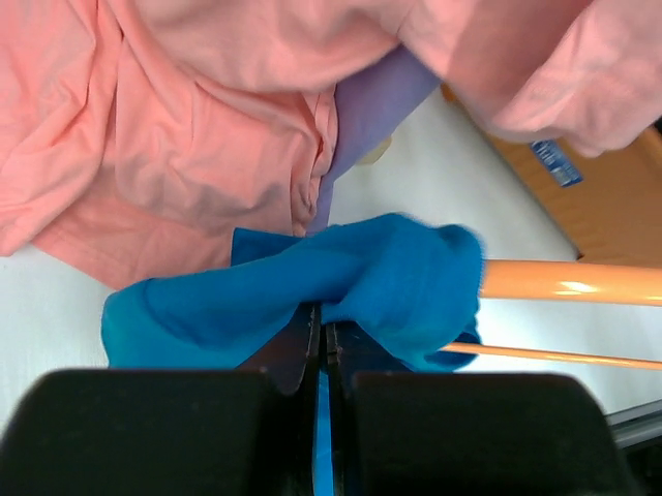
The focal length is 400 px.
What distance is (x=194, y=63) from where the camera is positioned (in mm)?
277

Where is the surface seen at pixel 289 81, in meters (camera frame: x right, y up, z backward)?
(-0.027, 0.105, -0.247)

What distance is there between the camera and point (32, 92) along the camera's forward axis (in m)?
0.304

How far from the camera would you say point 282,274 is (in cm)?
12.8

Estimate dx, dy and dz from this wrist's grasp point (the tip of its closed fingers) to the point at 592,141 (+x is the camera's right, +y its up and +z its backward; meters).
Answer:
(0.115, 0.068, -0.024)

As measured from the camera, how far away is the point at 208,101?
1.025 feet

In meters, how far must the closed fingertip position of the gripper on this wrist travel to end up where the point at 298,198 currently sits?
0.195

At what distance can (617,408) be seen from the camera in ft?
1.479

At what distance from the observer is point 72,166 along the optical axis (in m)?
0.297

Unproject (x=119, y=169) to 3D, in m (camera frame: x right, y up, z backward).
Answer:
(-0.165, 0.063, -0.310)

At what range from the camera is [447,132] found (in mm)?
456

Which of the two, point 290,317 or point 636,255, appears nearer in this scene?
point 290,317

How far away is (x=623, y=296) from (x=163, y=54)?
0.317 meters

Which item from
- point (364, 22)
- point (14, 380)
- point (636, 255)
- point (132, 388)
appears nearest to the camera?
point (132, 388)

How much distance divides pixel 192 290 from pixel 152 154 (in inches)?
8.48

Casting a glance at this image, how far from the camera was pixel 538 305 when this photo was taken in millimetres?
446

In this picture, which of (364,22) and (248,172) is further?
(248,172)

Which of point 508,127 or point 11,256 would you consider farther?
point 11,256

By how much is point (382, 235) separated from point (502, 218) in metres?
0.374

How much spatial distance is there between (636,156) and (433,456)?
1.267 feet

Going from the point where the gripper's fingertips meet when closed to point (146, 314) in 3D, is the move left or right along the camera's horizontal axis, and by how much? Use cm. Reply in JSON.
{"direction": "left", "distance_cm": 6.5}

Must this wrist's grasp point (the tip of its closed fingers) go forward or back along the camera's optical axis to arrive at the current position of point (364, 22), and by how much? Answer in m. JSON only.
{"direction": "forward", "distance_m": 0.046}

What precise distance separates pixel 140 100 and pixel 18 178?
103 millimetres

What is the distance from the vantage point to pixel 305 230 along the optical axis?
36.5cm

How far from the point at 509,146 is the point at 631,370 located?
300 mm

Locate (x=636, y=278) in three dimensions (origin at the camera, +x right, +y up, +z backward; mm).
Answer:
(88, -8, -115)

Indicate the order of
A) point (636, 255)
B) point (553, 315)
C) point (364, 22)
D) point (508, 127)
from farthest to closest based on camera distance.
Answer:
point (553, 315) > point (636, 255) > point (364, 22) > point (508, 127)
